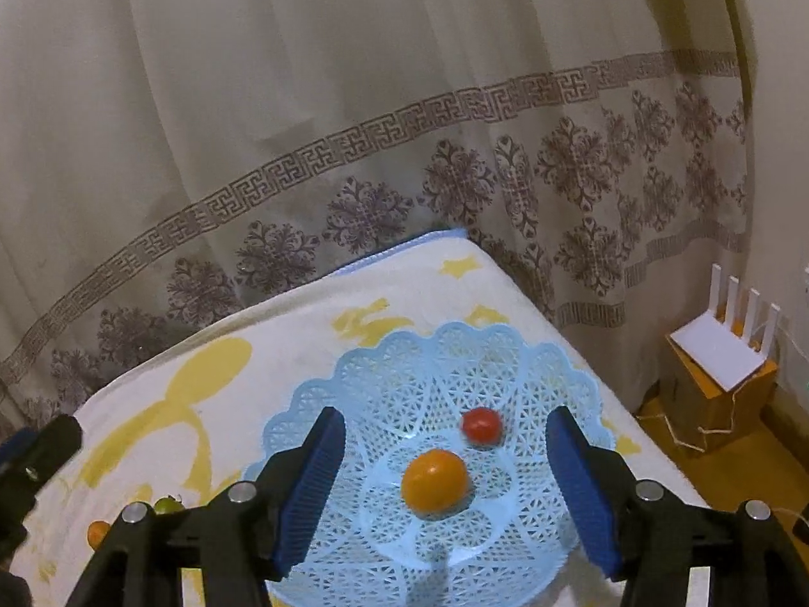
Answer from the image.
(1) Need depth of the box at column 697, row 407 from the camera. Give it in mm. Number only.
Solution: 747
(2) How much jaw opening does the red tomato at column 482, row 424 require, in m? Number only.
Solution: 0.027
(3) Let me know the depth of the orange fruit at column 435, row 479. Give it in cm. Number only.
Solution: 21.0
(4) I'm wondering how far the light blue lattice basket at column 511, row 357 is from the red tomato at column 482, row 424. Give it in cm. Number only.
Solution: 5.1
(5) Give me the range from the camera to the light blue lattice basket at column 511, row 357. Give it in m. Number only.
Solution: 0.264
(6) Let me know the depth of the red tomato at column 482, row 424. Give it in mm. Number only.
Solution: 242
